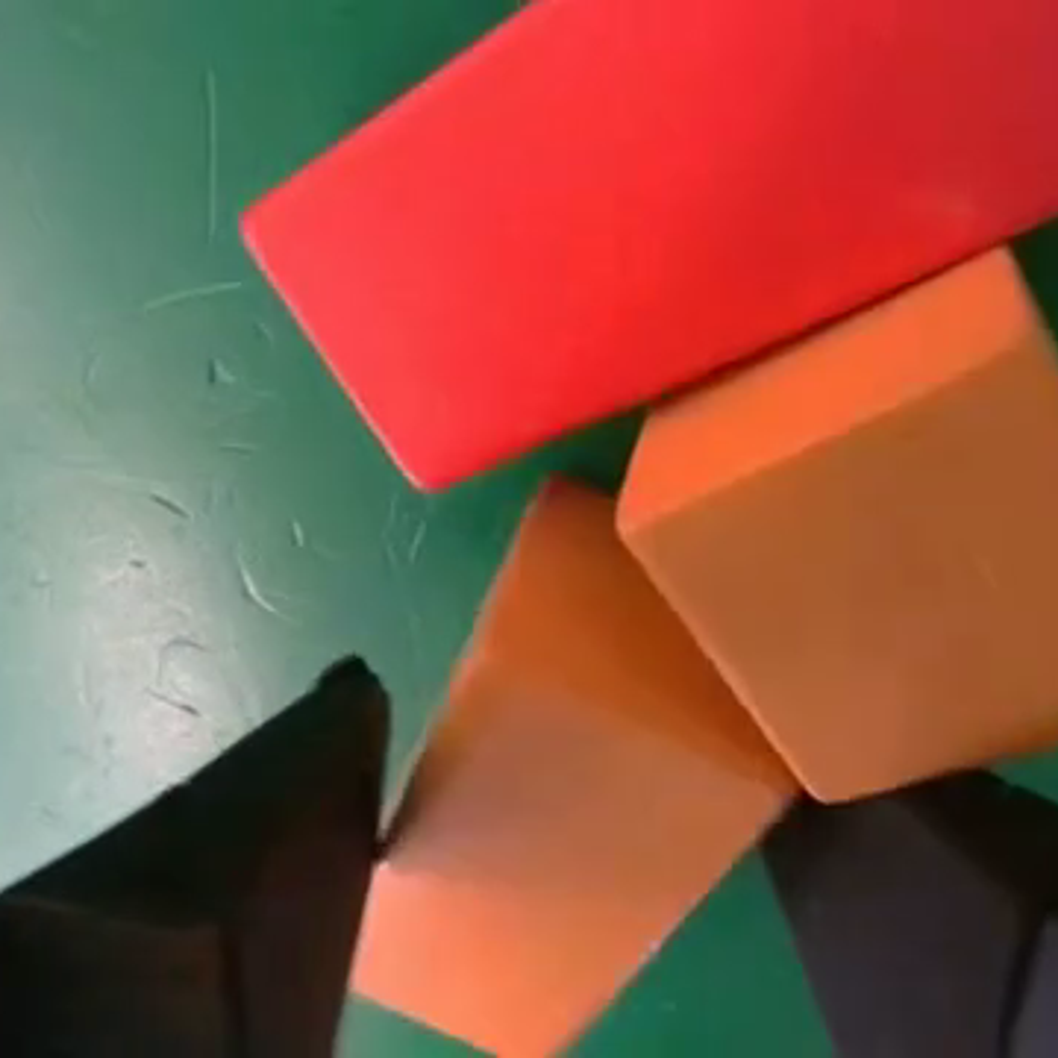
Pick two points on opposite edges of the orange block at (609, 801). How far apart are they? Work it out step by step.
Physical size: about 3.0 cm
Edges: (434, 726), (739, 858)
Size in the image = sqrt((739 - 434)^2 + (858 - 726)^2) = 332 px
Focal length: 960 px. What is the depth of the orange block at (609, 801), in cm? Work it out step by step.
Depth = focal length * physical size / size in the image = 960 * 3.0 / 332 = 8.7 cm
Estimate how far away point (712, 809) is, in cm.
8.2
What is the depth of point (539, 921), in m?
0.093
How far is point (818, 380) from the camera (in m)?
0.069
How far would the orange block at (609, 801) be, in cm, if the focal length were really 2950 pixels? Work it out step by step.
Depth = focal length * physical size / size in the image = 2950 * 3.0 / 332 = 26.7 cm
